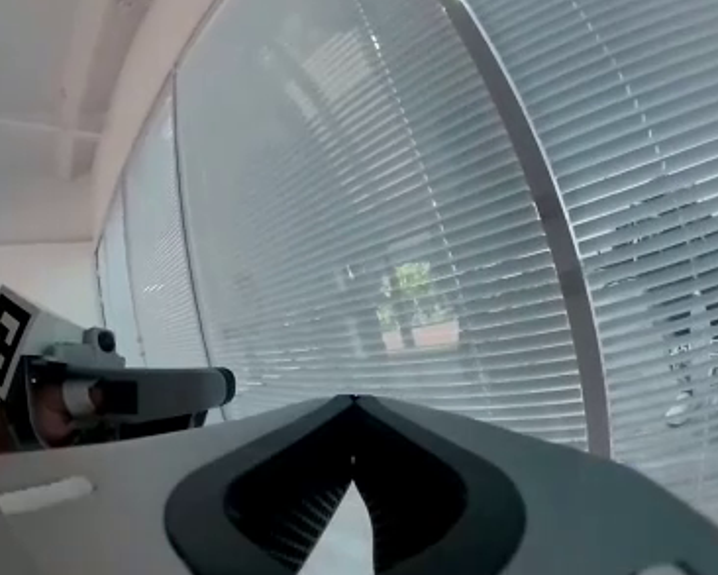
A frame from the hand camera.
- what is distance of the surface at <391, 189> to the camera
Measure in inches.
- 20.4 inches.
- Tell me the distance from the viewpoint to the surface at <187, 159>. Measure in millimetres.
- 993 millimetres.
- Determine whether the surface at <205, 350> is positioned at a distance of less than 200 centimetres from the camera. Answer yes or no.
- Yes.
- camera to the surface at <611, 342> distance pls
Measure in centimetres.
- 33.8 centimetres.
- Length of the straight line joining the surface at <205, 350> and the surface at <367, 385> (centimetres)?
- 71.0 centimetres.
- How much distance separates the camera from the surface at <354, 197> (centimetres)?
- 56.9 centimetres.
